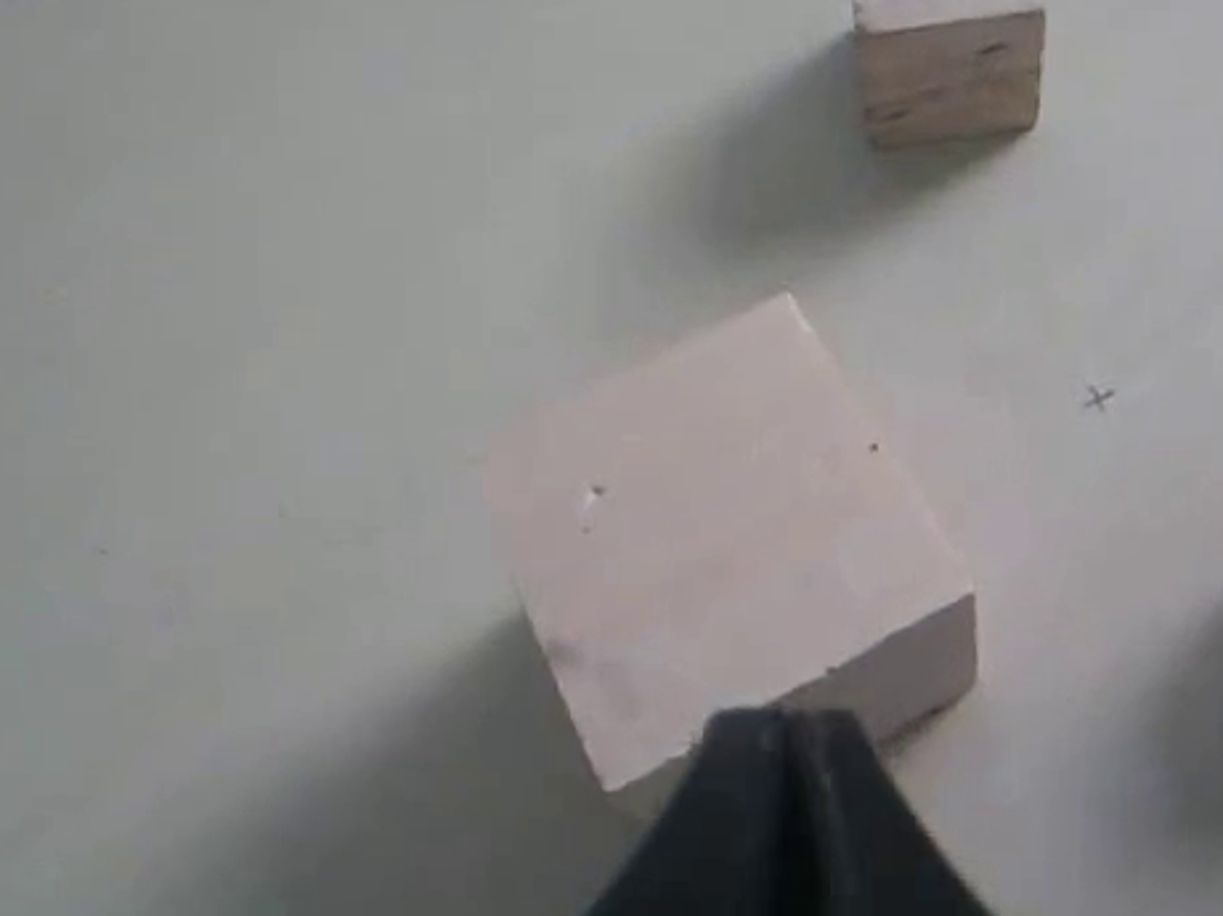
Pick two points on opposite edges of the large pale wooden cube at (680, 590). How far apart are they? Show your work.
True size ≈ 8.1 cm
Endpoints: (544, 655), (914, 482)
Size in the image = √((914 - 544)² + (655 - 482)²) = 408 px
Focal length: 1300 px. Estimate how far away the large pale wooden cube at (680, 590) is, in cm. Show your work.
Distance from the camera = focal length × true size / size in the image = 1300 × 8.1 / 408 = 25.8 cm
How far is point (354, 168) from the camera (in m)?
0.42
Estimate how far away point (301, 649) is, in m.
0.35
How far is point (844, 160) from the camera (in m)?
0.40
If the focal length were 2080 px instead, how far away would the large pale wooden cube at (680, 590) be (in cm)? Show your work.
Distance from the camera = focal length × true size / size in the image = 2080 × 8.1 / 408 = 41.3 cm
